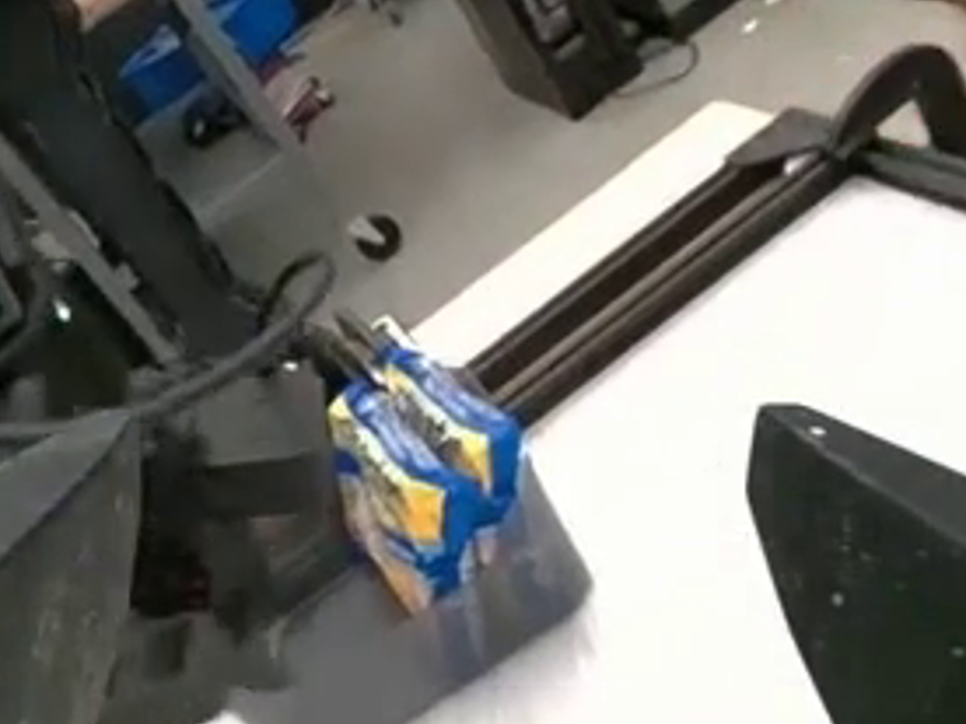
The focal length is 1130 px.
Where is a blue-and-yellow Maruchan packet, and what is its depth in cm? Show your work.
Location: (414, 508)
Edges: (353, 538), (435, 456)
Span in the image = sqrt((435 - 353)^2 + (538 - 456)^2) = 116 px
Actual span: about 5.6 cm
Distance = focal length * actual span / span in the image = 1130 * 5.6 / 116 = 54.6 cm
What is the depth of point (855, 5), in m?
2.50
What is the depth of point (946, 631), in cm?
7.6
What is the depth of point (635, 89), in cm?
280.7
